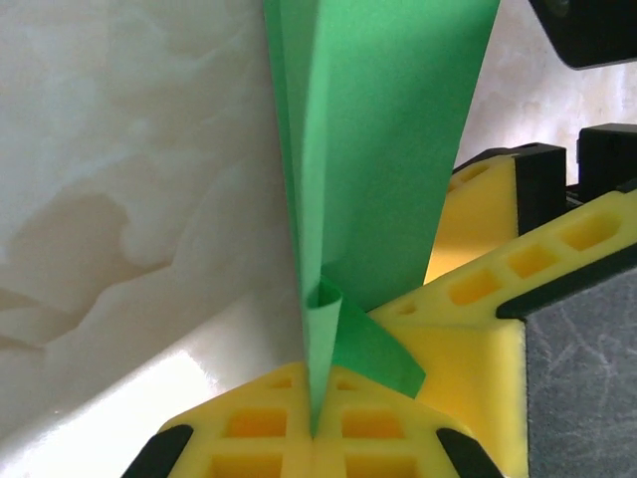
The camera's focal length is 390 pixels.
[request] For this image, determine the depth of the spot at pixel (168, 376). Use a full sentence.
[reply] The range from the camera to the spot at pixel (168, 376) is 10.8 cm.
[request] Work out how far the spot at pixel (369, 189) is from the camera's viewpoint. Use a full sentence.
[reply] From the viewpoint of this photo, the spot at pixel (369, 189) is 10.5 cm away.
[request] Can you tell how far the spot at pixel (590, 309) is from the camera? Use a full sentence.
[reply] The camera is separated from the spot at pixel (590, 309) by 6.3 cm.
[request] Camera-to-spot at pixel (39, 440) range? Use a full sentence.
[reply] Seen from the camera, the spot at pixel (39, 440) lies at a depth of 9.2 cm.
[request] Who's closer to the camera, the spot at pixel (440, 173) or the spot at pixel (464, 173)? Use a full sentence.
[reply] Between the spot at pixel (440, 173) and the spot at pixel (464, 173), the one more in the foreground is the spot at pixel (440, 173).
